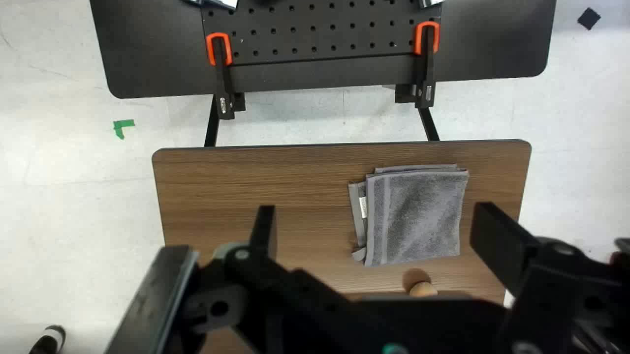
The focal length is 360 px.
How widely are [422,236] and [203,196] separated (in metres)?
0.376

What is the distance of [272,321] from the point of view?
9.6cm

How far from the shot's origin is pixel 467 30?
0.495 metres

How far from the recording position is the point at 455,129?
126.7 centimetres

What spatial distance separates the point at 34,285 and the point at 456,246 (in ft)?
5.662

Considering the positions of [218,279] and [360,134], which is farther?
[360,134]

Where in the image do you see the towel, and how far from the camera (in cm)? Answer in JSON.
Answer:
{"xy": [419, 216], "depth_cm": 59.8}

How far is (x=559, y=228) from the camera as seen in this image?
141.4 cm

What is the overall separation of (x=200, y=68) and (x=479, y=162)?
0.457 meters

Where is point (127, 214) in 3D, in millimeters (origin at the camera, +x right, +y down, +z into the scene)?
(-744, 147, 1433)

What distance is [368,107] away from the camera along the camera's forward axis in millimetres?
1302

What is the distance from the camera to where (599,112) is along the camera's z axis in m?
1.258

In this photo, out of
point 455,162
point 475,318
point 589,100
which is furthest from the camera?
point 589,100

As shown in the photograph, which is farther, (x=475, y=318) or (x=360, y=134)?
(x=360, y=134)

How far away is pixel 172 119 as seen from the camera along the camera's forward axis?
1.321m

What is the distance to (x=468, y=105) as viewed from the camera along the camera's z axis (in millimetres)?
1235

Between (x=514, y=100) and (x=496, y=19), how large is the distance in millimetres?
861

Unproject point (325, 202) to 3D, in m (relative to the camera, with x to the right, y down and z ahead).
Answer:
(0.018, 0.043, 0.626)
